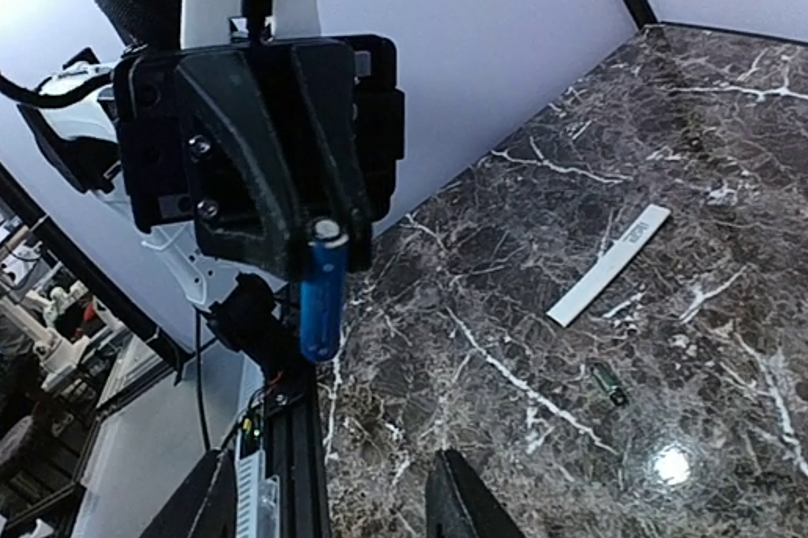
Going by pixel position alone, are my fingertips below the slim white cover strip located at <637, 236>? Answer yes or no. Yes.
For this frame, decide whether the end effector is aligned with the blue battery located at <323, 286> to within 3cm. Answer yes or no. yes
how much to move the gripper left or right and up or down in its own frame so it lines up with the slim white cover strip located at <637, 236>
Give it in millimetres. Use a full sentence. In the gripper's own frame, pointing the fingers straight at the slim white cover strip located at <637, 236> calls for a shift of 281mm right and 131mm down.
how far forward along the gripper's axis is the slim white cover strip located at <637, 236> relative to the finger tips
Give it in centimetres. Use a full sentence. The approach-axis offset between the TCP and the slim white cover strip located at <637, 236> is 32.5cm.
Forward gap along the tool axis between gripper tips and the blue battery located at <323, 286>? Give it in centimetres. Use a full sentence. In the pointing direction, the distance still to close between the jaws and the blue battery located at <323, 286> is 3.8cm.
